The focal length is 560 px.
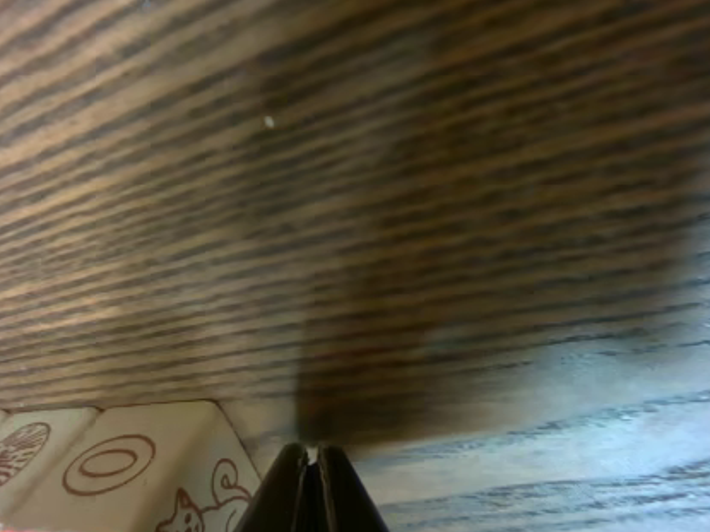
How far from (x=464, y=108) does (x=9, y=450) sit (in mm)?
109

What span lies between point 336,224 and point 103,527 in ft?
0.189

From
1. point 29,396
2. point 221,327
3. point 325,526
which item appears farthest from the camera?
point 29,396

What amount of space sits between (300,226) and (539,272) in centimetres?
3.3

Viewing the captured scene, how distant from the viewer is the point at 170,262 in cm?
8.9

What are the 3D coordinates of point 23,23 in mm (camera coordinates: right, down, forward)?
(-47, -34, 75)

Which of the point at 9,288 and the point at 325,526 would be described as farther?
the point at 9,288

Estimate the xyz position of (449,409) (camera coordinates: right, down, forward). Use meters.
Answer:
(0.015, 0.023, 0.089)

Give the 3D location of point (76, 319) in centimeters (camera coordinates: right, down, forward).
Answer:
(-5.3, 1.0, 10.2)

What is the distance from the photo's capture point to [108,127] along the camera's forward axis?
7.9 centimetres

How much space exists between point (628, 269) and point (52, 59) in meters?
0.083

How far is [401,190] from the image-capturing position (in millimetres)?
73

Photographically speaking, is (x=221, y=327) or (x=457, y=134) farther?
(x=221, y=327)

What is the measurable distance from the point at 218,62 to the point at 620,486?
85 millimetres

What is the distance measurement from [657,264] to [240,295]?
0.058 m

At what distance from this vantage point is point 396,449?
0.315ft

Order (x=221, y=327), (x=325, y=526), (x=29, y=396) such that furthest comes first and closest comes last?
1. (x=29, y=396)
2. (x=221, y=327)
3. (x=325, y=526)

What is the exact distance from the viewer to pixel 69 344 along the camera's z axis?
10.6 cm

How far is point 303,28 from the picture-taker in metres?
0.066

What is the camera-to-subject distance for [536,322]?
0.254 ft

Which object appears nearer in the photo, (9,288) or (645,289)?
(645,289)

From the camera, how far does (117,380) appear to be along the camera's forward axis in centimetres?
10.7

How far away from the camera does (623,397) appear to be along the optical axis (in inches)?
3.14
